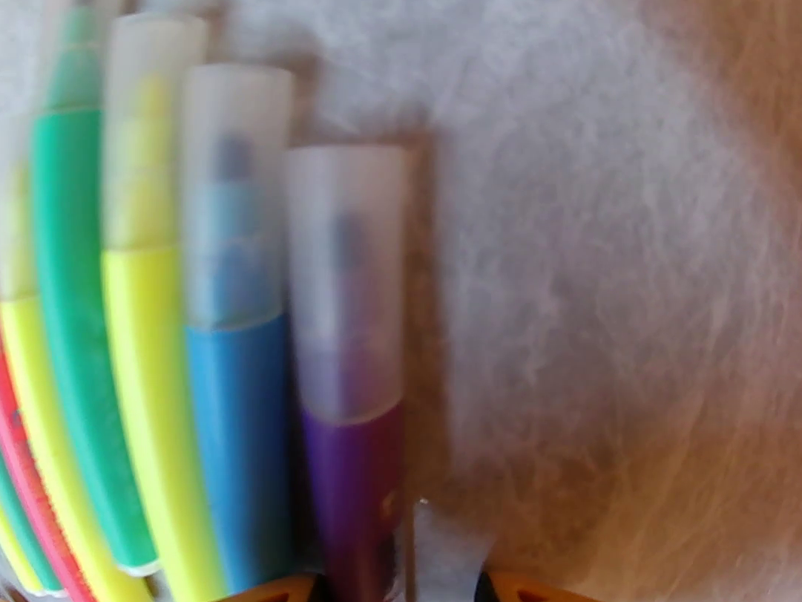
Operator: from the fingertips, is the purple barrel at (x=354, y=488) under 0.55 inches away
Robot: No.
